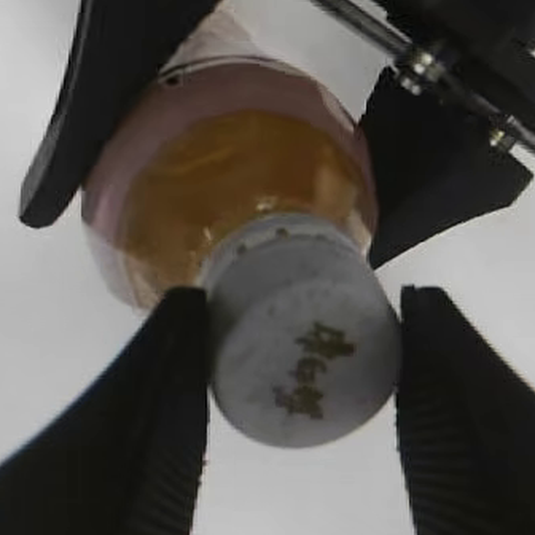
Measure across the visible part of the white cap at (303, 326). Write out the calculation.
Physical span ≈ 3.6 cm
Edges: (295, 215), (312, 444)
Apparent span = √((312 - 295)² + (444 - 215)²) = 230 px
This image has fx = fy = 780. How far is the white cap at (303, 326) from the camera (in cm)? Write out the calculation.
Depth = focal length · physical span / apparent span = 780 · 3.6 / 230 = 12.2 cm
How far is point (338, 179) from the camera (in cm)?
15.5
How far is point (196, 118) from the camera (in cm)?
14.9
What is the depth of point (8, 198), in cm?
31.5
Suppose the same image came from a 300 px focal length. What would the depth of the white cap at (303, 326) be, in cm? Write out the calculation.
Depth = focal length · physical span / apparent span = 300 · 3.6 / 230 = 4.7 cm
